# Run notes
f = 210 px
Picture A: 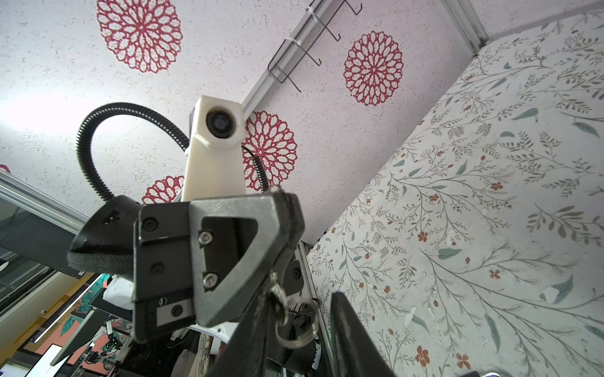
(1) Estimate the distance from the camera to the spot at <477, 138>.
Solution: 39.1cm
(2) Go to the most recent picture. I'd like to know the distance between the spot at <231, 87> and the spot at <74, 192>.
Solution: 47.2cm
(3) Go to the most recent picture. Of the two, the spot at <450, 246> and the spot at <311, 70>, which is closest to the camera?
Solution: the spot at <450, 246>
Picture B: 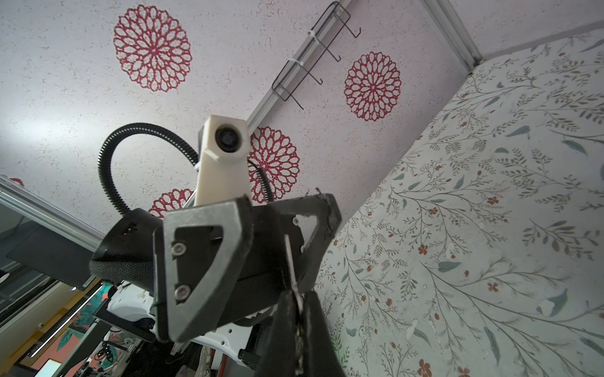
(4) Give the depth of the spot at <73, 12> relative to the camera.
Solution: 45.1cm
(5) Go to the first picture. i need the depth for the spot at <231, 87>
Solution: 52.7cm
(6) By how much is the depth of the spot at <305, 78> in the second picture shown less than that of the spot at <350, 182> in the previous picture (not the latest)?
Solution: 9.8cm
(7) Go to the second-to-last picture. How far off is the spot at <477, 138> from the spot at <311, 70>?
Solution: 39.0cm
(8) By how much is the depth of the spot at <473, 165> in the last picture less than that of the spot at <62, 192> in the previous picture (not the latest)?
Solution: 13.9cm
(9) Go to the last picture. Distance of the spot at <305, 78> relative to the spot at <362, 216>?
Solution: 37.8cm
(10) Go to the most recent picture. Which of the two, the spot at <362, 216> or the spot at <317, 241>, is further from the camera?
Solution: the spot at <362, 216>
